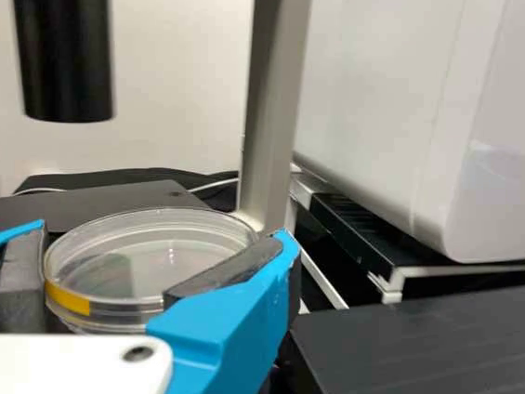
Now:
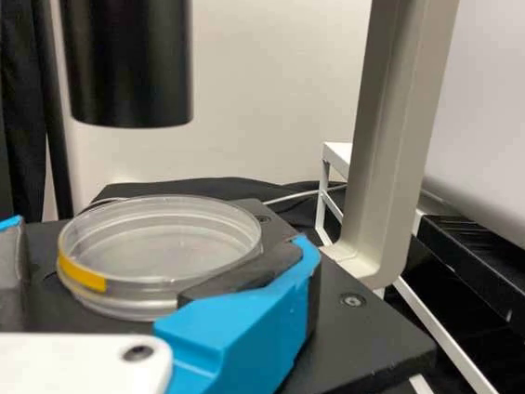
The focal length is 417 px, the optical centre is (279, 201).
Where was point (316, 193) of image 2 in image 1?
[236, 181]
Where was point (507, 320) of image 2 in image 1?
[359, 263]
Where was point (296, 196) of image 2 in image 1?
[219, 184]
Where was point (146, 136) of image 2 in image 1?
[69, 127]
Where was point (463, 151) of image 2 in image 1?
[335, 141]
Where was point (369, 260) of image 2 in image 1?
[257, 221]
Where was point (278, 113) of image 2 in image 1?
[200, 107]
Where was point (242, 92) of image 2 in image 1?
[166, 86]
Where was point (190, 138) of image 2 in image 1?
[115, 130]
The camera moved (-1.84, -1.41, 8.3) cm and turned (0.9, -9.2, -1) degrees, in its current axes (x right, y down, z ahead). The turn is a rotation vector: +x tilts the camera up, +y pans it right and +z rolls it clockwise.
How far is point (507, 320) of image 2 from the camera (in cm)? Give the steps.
Same point in image 1: (359, 263)
Lens distortion: small
Without the rotation = (359, 263) rotated by (-0.9, 9.2, 1) degrees = (430, 275)
Parallax in x = 430 - 507 = -77 px
Pixels from centre = 430 - 279 = 151 px
Depth = (focal length * move right - pixels from centre * move ahead) / parallax = (417 * (-1.84) - 151 * 8.3) / (-77) = (-767.28 - 1253.3) / (-77) = -2020.58 / (-77) = 26.2 cm
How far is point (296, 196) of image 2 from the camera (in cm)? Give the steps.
Same point in image 1: (219, 184)
Lens distortion: small
Without the rotation = (219, 184) rotated by (-0.9, 9.2, 1) degrees = (287, 190)
Parallax in x = 287 - 296 = -9 px, too small to triangulate
Depth ~ 78.7 cm
